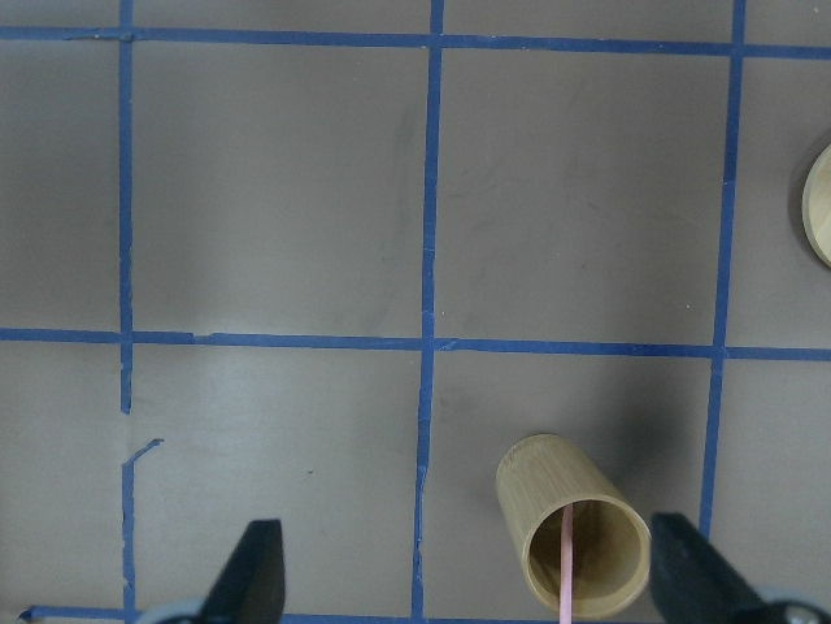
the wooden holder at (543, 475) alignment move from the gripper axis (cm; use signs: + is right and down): 7.4, 8.4
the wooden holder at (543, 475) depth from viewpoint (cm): 41.9
